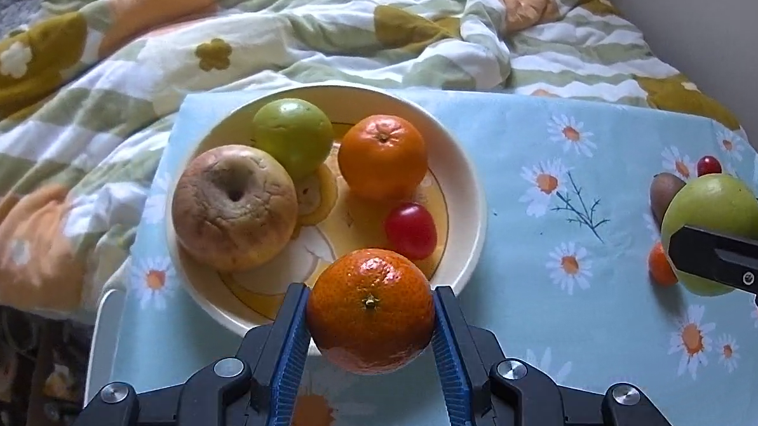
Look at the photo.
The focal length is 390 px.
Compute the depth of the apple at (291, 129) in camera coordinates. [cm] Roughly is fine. 24 cm
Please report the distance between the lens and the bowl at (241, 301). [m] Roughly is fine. 0.22 m
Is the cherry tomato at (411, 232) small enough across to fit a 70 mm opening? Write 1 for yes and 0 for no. 1
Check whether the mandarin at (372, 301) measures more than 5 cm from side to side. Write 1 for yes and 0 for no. 0
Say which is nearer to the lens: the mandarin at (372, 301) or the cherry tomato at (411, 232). the mandarin
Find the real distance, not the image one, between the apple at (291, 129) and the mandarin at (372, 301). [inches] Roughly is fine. 6 in
